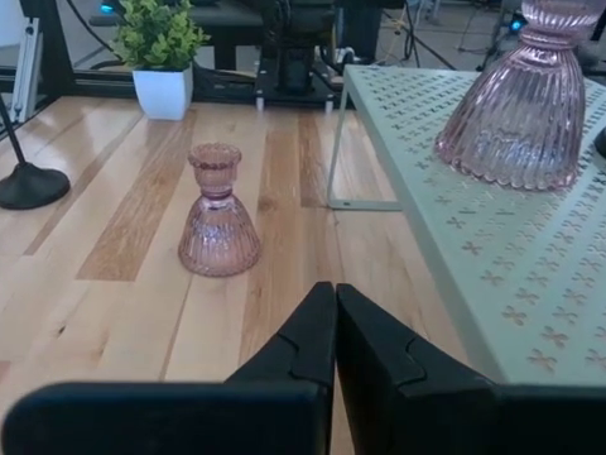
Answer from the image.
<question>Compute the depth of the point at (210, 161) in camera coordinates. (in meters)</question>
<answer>0.290 m.</answer>
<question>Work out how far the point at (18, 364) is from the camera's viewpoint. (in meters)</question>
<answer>0.246 m.</answer>
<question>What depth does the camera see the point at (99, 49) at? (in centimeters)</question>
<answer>67.8 cm.</answer>
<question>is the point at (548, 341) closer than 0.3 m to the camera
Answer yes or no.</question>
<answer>Yes.</answer>
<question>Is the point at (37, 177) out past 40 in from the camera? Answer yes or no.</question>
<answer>No.</answer>
